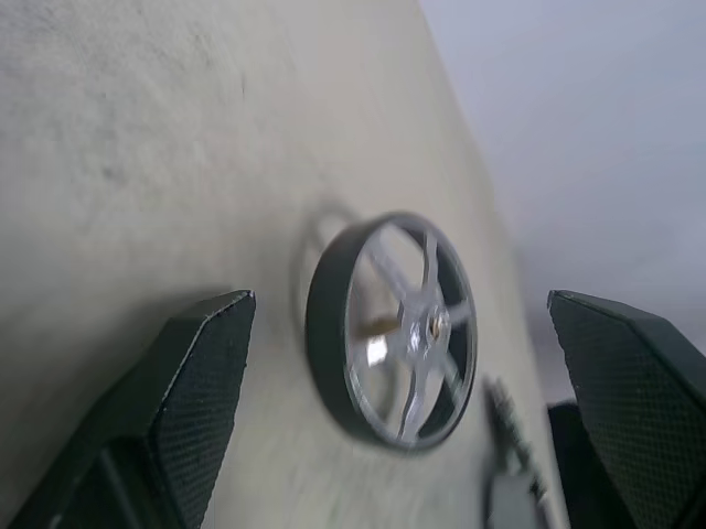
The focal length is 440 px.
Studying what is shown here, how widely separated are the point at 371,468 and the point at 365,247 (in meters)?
0.071

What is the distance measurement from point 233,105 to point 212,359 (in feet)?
0.260

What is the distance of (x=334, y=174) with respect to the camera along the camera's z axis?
0.169m

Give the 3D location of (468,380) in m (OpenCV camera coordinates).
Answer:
(0.043, 0.042, 0.160)

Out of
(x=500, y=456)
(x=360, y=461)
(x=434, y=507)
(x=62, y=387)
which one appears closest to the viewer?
(x=62, y=387)

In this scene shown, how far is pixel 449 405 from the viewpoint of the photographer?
0.149 meters

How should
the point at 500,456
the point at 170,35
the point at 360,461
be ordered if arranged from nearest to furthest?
1. the point at 170,35
2. the point at 360,461
3. the point at 500,456

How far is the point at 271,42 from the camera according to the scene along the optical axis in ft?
0.500

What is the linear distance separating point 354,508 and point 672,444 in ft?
0.292

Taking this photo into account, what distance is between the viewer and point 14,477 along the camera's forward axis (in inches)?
2.42

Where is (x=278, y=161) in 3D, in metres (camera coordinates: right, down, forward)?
(-0.023, -0.034, 0.137)

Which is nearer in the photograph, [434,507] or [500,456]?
[434,507]

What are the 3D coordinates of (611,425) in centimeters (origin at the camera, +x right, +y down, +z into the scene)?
(4.7, 2.9, 7.7)

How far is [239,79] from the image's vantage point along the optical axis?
0.422 ft

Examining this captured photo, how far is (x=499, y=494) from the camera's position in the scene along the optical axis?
234 mm

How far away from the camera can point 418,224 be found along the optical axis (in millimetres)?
148

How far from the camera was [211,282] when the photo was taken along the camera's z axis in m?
0.100

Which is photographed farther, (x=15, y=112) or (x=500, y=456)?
(x=500, y=456)

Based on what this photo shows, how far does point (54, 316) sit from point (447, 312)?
119 millimetres

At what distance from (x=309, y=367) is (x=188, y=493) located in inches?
2.24

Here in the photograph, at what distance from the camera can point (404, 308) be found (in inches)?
5.27

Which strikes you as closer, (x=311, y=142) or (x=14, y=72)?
(x=14, y=72)
